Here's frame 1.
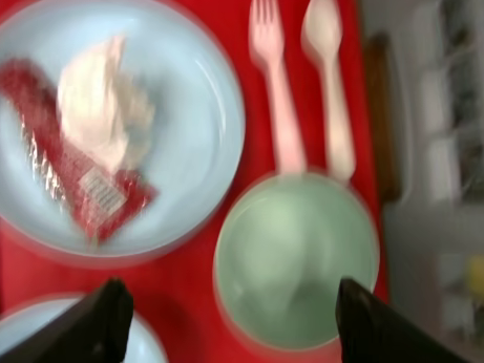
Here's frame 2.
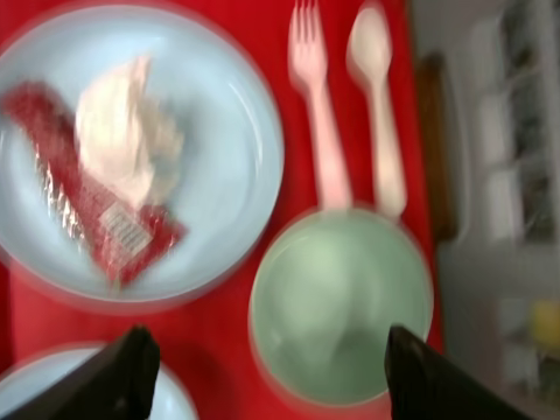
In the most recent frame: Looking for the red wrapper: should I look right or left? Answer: Left
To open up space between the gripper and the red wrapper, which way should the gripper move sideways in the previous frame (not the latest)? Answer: Right
